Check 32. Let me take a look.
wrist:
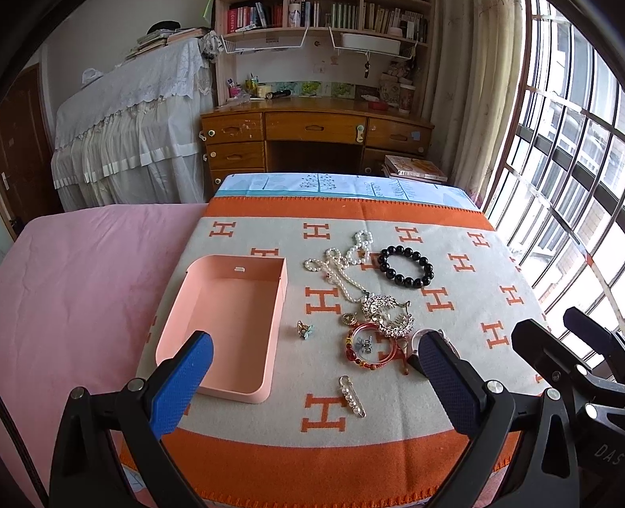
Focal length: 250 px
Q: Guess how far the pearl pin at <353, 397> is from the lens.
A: Roughly 9.0 inches.
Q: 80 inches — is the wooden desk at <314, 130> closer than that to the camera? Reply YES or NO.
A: YES.
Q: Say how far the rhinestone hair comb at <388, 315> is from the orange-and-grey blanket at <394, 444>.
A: Approximately 6.5 inches.
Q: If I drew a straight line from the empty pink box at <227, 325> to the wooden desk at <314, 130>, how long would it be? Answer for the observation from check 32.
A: 41.4 inches
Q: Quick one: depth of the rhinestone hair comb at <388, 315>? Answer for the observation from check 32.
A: That's 12.0 inches.
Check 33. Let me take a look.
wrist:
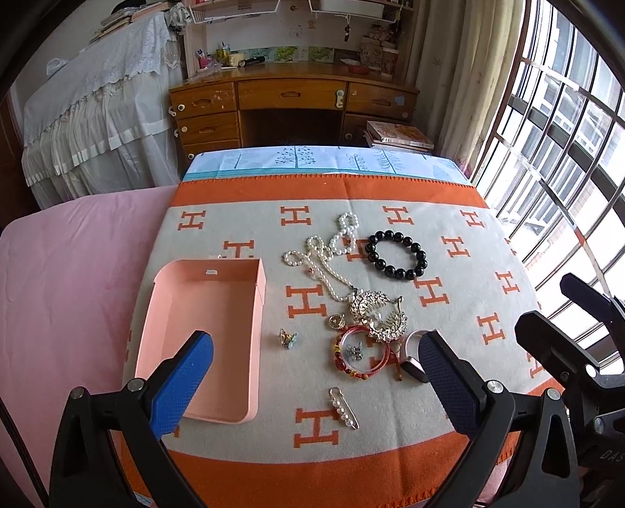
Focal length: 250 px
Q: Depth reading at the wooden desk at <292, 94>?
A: That's 36.5 inches.
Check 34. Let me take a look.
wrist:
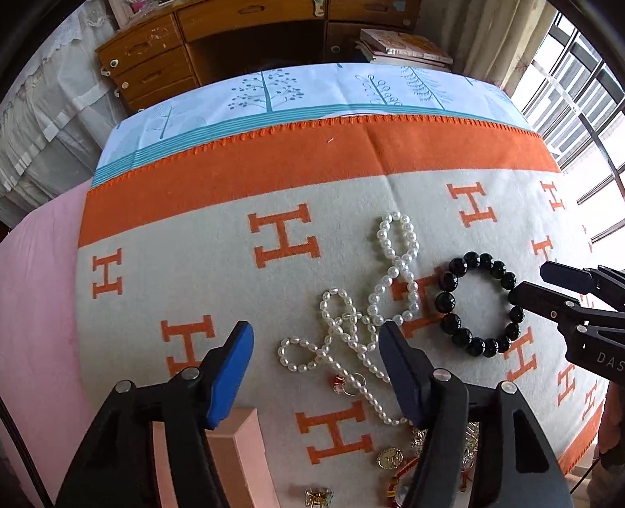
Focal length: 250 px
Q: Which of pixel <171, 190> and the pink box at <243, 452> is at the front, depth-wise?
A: The nearer one is the pink box at <243, 452>.
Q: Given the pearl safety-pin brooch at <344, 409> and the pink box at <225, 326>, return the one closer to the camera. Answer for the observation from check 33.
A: The pearl safety-pin brooch, it seems.
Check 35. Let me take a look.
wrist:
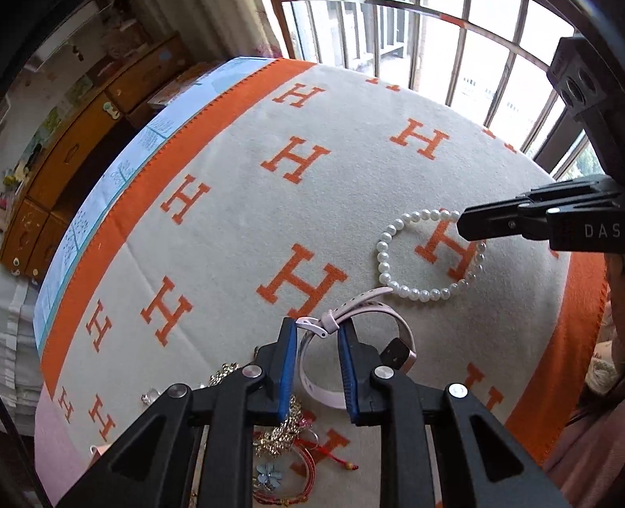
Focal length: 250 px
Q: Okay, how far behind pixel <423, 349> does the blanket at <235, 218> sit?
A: Roughly 2.2 inches farther from the camera.
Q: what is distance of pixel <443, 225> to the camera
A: About 6.4 inches from the camera.
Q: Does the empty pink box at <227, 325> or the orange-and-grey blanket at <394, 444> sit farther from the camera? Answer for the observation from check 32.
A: The empty pink box lies farther out.
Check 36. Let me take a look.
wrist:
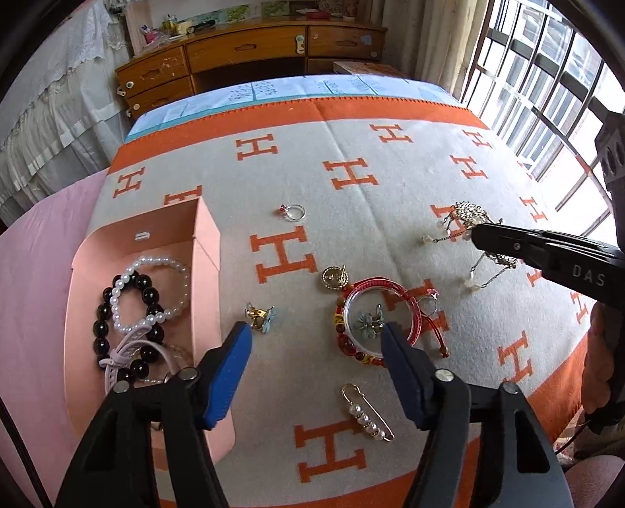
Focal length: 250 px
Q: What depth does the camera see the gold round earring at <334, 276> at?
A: It's about 7.1 inches away.
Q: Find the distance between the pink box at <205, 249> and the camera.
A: 6.2 inches from the camera.
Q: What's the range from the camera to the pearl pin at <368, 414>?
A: Around 5.2 inches.
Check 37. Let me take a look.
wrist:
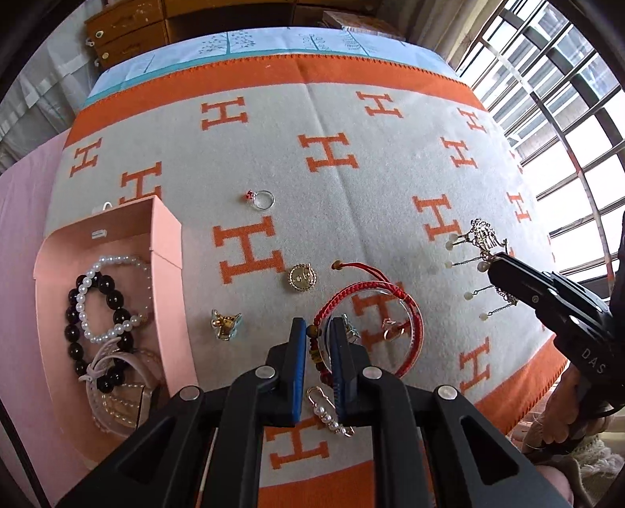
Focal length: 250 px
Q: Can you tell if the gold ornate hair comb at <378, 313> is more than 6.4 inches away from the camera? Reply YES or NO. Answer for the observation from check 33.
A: YES.
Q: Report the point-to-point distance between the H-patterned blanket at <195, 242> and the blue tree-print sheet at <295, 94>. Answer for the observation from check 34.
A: It's about 7.5 inches.
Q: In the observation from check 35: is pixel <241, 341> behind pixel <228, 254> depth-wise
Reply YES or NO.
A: NO.
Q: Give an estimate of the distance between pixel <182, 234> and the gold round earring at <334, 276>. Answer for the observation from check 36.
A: Best guess: 5.1 inches.
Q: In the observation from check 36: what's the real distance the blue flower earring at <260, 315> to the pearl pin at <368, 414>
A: I get 3.8 inches.
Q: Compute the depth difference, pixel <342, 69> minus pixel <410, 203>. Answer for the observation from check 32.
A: It's 28.6 inches deeper.
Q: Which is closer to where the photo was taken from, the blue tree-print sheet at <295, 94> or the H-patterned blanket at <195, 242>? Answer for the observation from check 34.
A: The H-patterned blanket, it seems.
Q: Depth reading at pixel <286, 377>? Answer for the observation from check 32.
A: The depth is 9.7 inches.
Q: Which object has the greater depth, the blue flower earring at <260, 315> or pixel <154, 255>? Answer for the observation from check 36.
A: Pixel <154, 255>, by depth.
